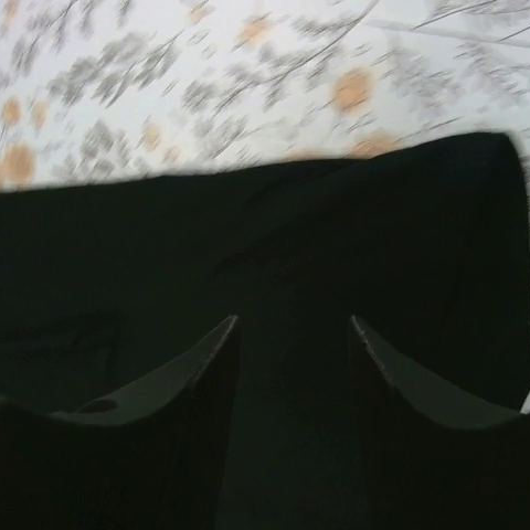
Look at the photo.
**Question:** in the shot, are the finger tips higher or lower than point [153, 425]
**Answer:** In the shot, the finger tips appear higher than point [153, 425].

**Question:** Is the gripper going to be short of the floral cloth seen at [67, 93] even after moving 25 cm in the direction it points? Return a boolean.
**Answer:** False

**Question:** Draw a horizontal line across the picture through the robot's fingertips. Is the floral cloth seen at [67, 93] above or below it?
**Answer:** In the picture, the floral cloth seen at [67, 93] is above the robot's fingertips.

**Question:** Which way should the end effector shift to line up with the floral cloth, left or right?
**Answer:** From what I can see, left.

